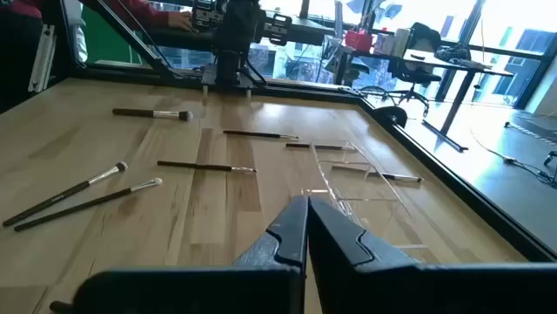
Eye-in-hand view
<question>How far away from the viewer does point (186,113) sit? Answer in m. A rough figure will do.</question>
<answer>0.54 metres.</answer>
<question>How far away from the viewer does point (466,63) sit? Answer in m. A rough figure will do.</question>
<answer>2.70 metres.</answer>
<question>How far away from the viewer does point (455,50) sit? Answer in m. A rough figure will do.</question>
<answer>2.85 metres.</answer>
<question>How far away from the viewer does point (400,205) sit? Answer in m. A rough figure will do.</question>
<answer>0.41 metres.</answer>
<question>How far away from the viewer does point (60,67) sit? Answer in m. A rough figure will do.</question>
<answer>0.62 metres.</answer>
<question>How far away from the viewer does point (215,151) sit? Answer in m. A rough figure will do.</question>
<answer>0.46 metres.</answer>
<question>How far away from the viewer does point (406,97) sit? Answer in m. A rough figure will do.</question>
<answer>3.64 metres.</answer>
